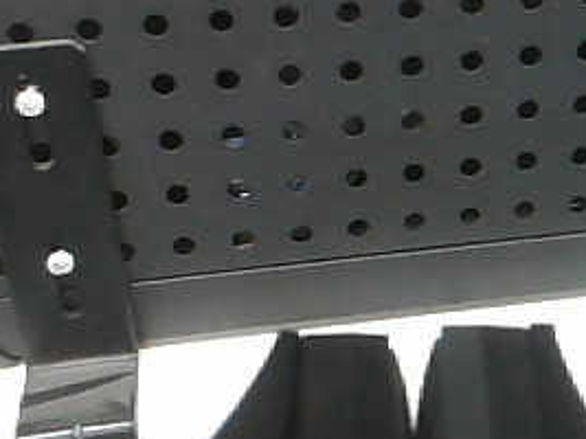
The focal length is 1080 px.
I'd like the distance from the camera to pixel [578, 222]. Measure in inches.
12.1 inches, roughly.

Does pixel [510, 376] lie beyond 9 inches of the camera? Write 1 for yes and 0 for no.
0

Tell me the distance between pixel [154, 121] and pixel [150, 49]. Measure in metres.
It comes to 0.020 metres.

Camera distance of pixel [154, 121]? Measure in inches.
That's 11.2 inches.

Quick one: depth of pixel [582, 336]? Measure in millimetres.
That's 311 millimetres.

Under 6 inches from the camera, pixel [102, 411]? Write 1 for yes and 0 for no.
0

